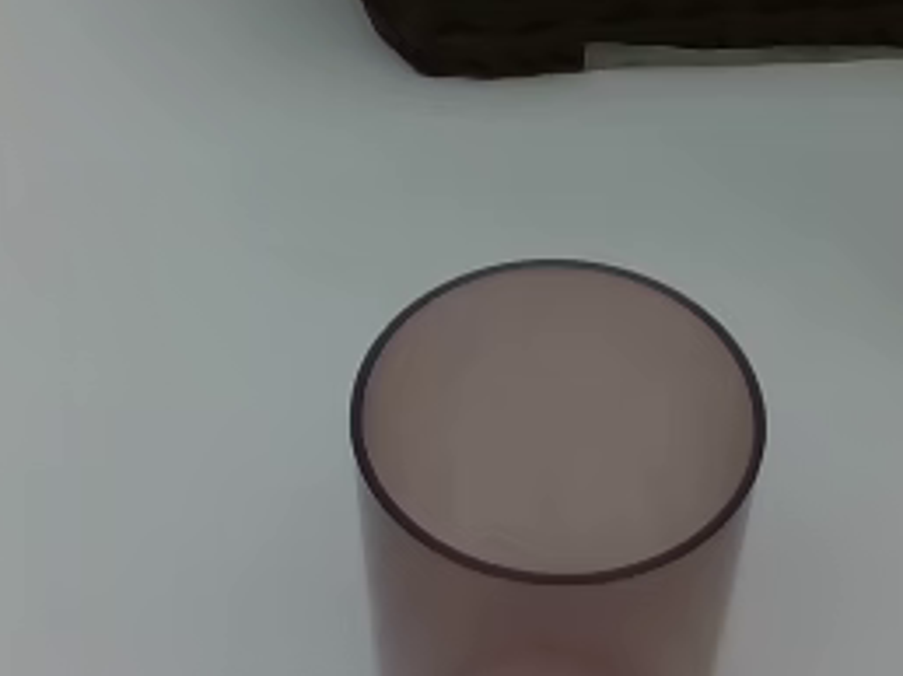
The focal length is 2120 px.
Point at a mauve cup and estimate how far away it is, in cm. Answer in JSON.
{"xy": [558, 422], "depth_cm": 39.9}
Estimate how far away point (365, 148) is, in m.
0.534
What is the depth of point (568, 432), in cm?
40.1
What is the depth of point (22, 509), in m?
0.459
